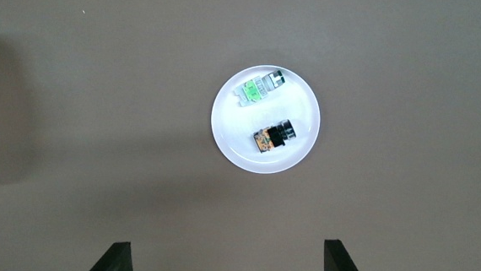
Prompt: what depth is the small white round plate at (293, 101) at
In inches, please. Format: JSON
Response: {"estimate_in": 22.2}

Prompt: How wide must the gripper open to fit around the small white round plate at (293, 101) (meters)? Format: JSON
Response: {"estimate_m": 0.184}

